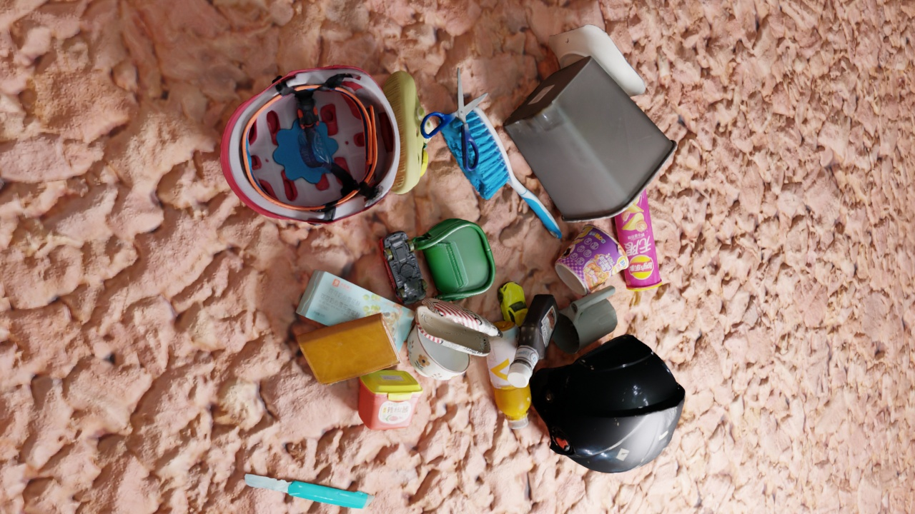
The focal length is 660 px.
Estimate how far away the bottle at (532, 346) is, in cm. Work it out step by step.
Edges: (549, 294), (517, 387)
Actual size ≈ 17.0 cm
Size in pixels = √((549 − 517)² + (387 − 294)²) = 98 px
Depth = focal length × actual size / size in pixels = 660 × 17.0 / 98 = 114.5 cm
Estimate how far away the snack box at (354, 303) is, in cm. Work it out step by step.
Edges: (304, 290), (408, 334)
Actual size ≈ 17.5 cm
Size in pixels = √((408 − 304)² + (334 − 290)²) = 113 px
Depth = focal length × actual size / size in pixels = 660 × 17.5 / 113 = 102.2 cm
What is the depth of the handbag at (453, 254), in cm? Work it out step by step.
Edges: (440, 221), (476, 295)
Actual size ≈ 13.6 cm
Size in pixels = √((476 − 440)² + (295 − 221)²) = 82 px
Depth = focal length × actual size / size in pixels = 660 × 13.6 / 82 = 109.5 cm
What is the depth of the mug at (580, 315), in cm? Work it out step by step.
Edges: (552, 340), (612, 305)
Actual size ≈ 12.8 cm
Size in pixels = √((612 − 552)² + (340 − 305)²) = 69 px
Depth = focal length × actual size / size in pixels = 660 × 12.8 / 69 = 122.4 cm
